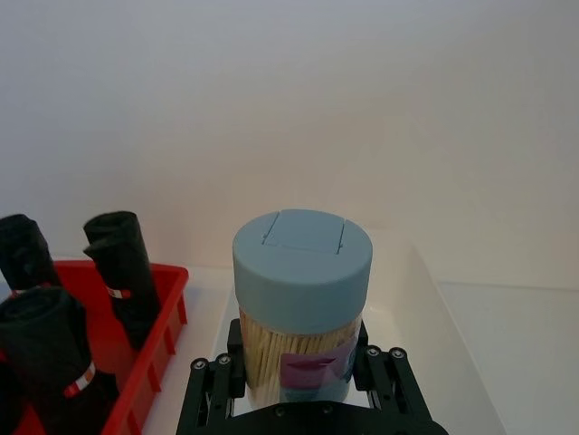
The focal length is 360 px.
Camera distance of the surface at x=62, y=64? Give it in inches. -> approx. 16.2 in
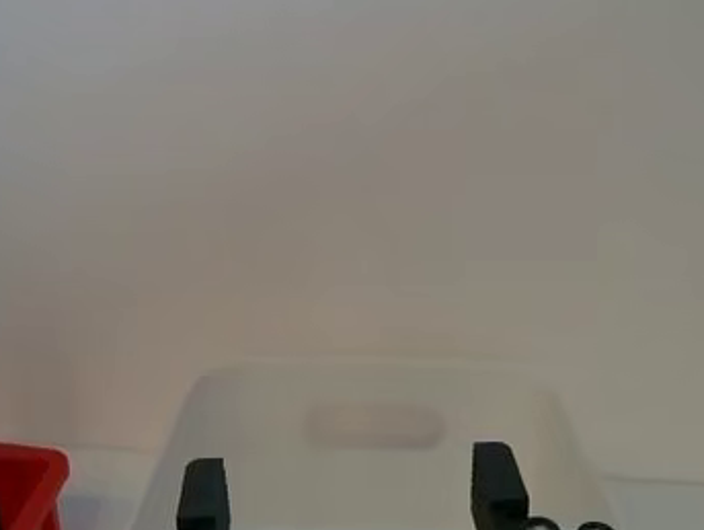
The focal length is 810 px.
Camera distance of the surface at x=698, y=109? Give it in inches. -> approx. 17.1 in
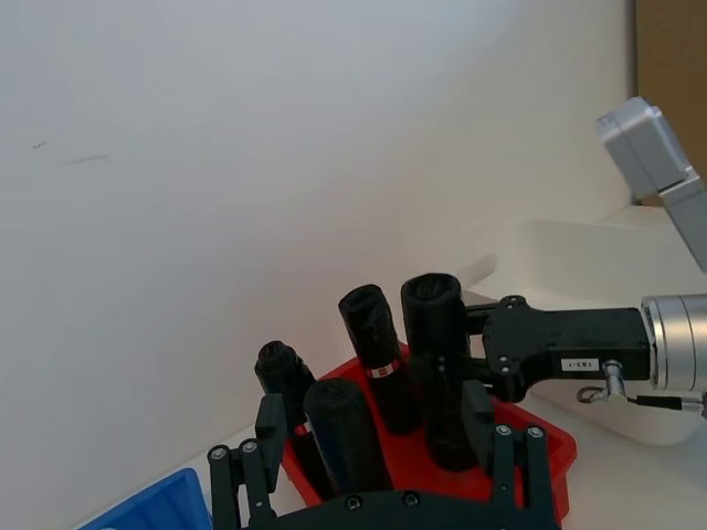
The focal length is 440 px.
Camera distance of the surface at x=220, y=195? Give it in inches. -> approx. 18.8 in
